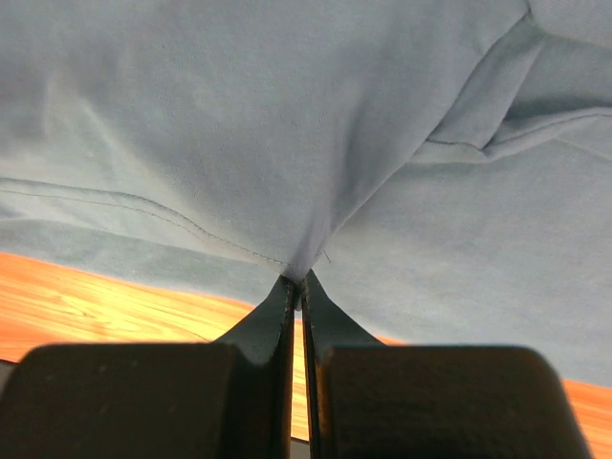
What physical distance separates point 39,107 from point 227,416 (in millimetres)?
158

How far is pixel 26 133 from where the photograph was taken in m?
0.147

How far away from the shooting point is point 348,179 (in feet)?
0.460

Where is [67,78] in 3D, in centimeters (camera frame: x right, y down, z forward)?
(-8.5, -5.4, 13.3)

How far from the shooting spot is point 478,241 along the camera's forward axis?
0.504 feet

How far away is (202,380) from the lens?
0.032 metres

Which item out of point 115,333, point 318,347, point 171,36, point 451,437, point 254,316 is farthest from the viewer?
point 115,333

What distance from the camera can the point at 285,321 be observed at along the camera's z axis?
0.304 ft

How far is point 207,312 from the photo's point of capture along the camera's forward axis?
209 millimetres

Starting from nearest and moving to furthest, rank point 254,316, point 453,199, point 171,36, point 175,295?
1. point 254,316
2. point 171,36
3. point 453,199
4. point 175,295

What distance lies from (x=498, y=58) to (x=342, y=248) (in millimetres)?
91

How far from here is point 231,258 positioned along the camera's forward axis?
0.173 metres

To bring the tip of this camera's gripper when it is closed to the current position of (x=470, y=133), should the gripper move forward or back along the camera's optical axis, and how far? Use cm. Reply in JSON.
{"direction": "back", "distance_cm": 3.0}

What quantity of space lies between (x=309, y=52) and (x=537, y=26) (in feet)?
0.221

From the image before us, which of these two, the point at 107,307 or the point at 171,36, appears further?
the point at 107,307

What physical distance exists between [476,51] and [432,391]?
0.367ft

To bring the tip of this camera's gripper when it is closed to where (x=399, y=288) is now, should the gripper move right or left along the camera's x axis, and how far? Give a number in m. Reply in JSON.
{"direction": "right", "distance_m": 0.047}

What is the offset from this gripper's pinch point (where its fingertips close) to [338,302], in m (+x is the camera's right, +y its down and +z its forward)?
(0.019, 0.017, 0.035)

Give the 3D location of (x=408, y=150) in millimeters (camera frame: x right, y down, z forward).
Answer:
(37, -26, 127)

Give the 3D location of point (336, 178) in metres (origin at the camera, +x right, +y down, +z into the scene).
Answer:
(0.013, -0.019, 0.141)

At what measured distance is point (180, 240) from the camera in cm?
17.1

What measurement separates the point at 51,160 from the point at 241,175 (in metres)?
0.082

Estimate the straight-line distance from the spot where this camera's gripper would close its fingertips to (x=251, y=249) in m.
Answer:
0.027

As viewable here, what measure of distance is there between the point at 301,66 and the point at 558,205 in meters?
0.110

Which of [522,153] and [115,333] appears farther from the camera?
[115,333]

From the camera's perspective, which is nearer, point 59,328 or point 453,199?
point 453,199

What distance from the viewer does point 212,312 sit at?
0.209 m
